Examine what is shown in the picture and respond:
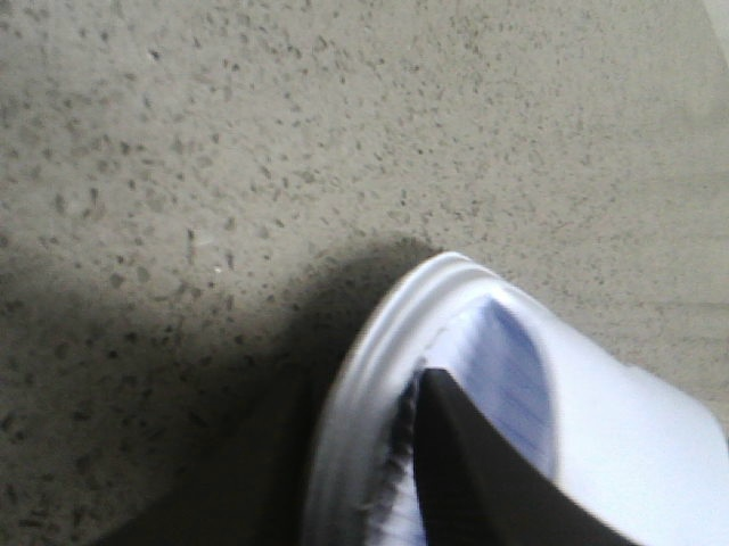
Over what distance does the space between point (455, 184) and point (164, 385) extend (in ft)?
0.338

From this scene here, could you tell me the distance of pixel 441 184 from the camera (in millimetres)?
168

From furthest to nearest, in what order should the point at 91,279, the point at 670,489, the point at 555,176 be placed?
1. the point at 555,176
2. the point at 670,489
3. the point at 91,279

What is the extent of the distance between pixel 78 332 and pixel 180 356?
0.77 inches

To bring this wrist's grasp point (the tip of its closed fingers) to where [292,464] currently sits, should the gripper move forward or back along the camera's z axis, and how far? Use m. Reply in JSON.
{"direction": "back", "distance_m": 0.027}

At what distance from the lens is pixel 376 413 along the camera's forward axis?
10.6cm

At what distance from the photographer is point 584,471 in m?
0.124

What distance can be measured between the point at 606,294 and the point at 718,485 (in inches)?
4.03

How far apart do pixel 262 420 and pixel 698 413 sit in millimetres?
143

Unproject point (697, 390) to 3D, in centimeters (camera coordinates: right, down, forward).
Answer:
(19.3, 8.2, 32.9)

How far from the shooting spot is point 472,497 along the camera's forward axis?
7.3 cm

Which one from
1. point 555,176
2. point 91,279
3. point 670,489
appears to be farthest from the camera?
point 555,176

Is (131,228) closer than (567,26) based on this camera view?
Yes

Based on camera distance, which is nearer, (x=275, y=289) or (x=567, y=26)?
(x=275, y=289)

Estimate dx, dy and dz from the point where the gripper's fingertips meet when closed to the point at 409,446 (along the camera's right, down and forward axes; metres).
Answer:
(0.010, 0.008, 0.003)

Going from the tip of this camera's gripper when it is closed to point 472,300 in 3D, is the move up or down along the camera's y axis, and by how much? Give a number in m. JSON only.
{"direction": "up", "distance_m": 0.021}

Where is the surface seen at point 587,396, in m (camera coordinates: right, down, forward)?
(0.052, 0.035, 0.134)

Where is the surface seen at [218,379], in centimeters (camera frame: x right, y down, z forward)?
(-3.0, 2.7, 11.6)

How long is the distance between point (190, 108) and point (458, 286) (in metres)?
0.070

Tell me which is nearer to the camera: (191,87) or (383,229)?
(191,87)

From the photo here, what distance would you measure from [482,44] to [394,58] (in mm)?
45

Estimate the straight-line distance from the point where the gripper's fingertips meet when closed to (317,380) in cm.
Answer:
2.0

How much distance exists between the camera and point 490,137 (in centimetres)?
18.6

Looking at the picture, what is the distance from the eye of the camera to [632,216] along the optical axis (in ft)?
0.877

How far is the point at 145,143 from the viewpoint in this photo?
10.6cm

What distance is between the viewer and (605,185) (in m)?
0.248

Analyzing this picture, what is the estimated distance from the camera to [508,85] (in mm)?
194
